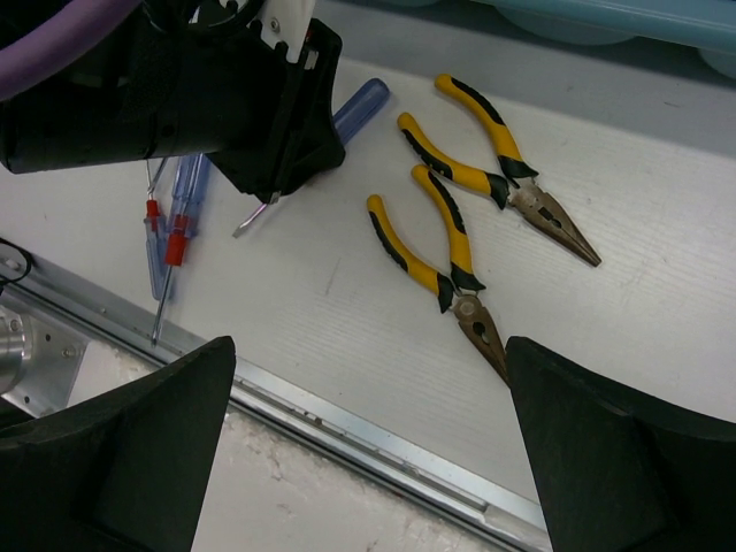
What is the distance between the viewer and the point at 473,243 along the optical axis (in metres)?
0.310

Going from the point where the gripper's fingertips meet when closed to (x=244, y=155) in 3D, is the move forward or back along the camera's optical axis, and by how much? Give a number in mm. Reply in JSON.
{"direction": "forward", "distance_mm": 98}

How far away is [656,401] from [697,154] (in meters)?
0.256

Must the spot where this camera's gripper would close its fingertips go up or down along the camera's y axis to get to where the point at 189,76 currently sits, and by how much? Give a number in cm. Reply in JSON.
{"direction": "up", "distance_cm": 10.8}

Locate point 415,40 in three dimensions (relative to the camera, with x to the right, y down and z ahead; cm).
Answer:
(3.0, -17.2, 32.5)

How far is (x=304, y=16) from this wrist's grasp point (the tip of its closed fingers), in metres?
0.148

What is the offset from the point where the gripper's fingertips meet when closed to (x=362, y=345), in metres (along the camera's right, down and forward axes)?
(-0.006, 0.025, 0.180)

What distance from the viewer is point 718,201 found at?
0.273 meters

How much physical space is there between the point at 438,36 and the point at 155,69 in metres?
0.228

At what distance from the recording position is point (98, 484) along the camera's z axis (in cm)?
7.6

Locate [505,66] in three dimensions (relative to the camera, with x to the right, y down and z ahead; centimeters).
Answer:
(9.0, -14.6, 30.8)

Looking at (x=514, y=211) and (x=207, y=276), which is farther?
(x=207, y=276)

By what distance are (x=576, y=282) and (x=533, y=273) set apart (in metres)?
0.028

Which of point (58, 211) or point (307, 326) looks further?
point (58, 211)

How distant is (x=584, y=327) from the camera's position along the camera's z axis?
0.951ft

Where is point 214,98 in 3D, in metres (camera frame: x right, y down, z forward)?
(-0.071, -0.081, 0.201)

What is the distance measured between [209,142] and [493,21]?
0.219 m

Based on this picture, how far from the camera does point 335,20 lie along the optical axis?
0.342m

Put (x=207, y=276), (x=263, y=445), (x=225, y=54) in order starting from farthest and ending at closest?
(x=207, y=276) > (x=263, y=445) > (x=225, y=54)

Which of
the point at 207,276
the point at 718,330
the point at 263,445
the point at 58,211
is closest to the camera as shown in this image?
the point at 718,330

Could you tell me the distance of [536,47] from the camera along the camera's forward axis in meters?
0.303

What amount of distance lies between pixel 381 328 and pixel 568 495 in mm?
227

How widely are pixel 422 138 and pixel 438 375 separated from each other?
6.43 inches

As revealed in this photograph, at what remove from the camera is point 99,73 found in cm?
14.7

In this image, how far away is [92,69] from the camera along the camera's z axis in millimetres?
144

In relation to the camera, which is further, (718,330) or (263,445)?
(263,445)

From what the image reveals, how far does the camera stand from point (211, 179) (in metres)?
0.366
